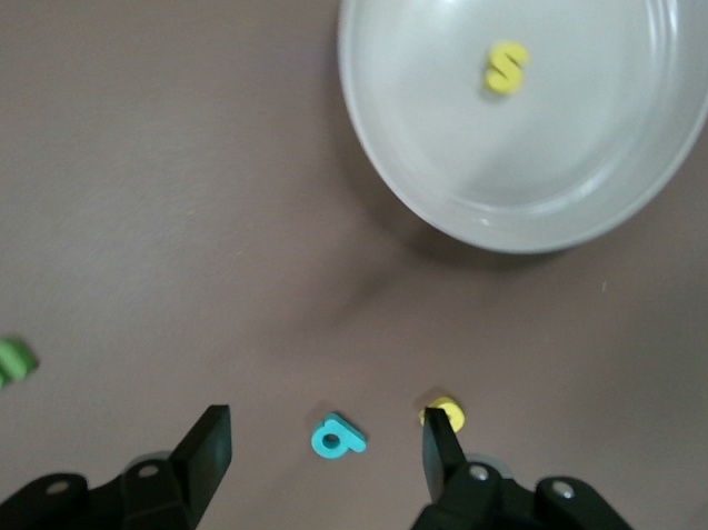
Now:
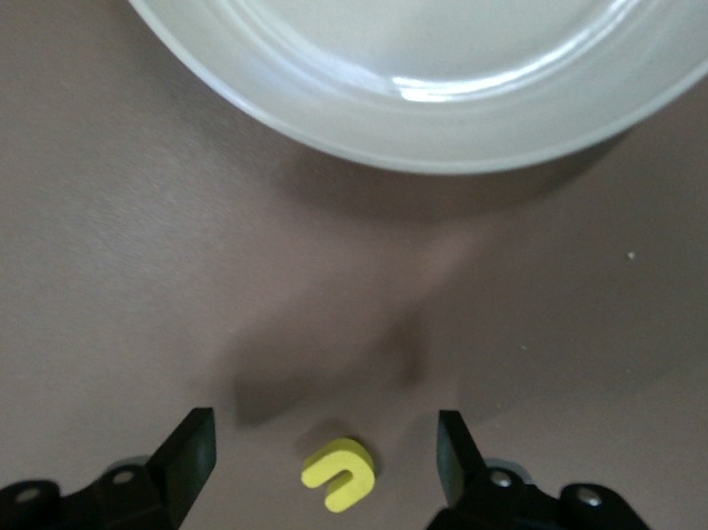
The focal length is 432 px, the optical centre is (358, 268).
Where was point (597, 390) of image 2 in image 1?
[585, 365]
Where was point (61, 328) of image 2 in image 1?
[275, 335]
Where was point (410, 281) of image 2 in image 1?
[486, 304]
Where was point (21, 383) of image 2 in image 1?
[245, 371]
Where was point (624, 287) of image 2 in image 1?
[600, 306]
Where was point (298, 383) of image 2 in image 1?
[417, 366]
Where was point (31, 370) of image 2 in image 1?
[252, 362]
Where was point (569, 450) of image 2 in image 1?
[569, 401]
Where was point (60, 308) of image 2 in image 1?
[276, 323]
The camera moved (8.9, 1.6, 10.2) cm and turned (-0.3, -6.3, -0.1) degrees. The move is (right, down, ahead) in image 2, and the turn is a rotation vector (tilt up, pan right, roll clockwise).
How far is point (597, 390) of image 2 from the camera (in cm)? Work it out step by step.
Match in image 1: (585, 365)
Lens distortion: small
With the camera's turn undone = (585, 365) rotated by (0.3, 6.3, 0.1) degrees = (649, 370)
Shift in x = 649 - 597 = 52 px
Pixels from centre = 649 - 358 = 291 px
Depth = (focal length * move right - pixels from centre * move ahead) / shift = (432 * 8.9 - 291 * 10.2) / 52 = (3844.8 - 2968.2) / 52 = 876.6 / 52 = 16.9 cm
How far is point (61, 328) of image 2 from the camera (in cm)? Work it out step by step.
Match in image 1: (275, 335)
Lens distortion: small
With the camera's turn undone = (275, 335) rotated by (0.3, 6.3, 0.1) degrees = (323, 332)
Shift in x = 323 - 61 = 262 px
Pixels from centre = 323 - 358 = -35 px
Depth = (focal length * move right - pixels from centre * move ahead) / shift = (432 * 8.9 - (-35) * 10.2) / 262 = (3844.8 - (-357)) / 262 = 4201.8 / 262 = 16.0 cm
